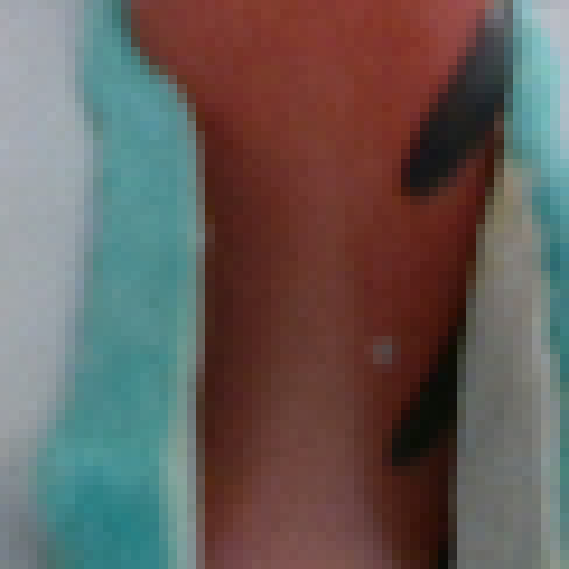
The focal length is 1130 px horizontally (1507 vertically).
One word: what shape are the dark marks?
Elongated
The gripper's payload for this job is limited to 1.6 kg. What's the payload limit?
The payload limit is 1.6 kg.
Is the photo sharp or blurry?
The photo is blurry, with soft edges throughout.
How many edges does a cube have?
A cube has twelve edges.
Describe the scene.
A blurry close-up shows a long reddish-brown object running from top to bottom, with two dark slanted marks near its right side and a small pale spot. Teal bands with pale edges lie on either side of it, and there are light grey areas beyond.
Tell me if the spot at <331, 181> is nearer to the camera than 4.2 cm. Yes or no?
no
